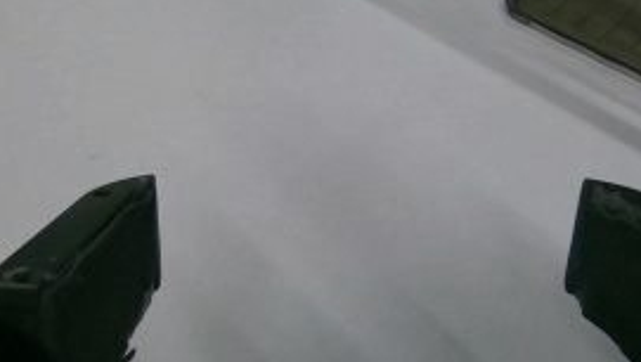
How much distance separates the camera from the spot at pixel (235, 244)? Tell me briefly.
The z-distance from the camera to the spot at pixel (235, 244) is 14.0 centimeters.
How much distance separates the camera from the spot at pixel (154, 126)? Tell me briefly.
The z-distance from the camera to the spot at pixel (154, 126) is 16.8 centimeters.
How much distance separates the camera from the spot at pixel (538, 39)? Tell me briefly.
The z-distance from the camera to the spot at pixel (538, 39) is 19.1 centimeters.
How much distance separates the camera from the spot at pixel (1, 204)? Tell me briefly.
The z-distance from the camera to the spot at pixel (1, 204) is 15.0 centimeters.
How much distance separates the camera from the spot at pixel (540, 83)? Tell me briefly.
The z-distance from the camera to the spot at pixel (540, 83) is 17.7 centimeters.
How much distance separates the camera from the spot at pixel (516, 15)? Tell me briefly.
The z-distance from the camera to the spot at pixel (516, 15) is 19.8 centimeters.
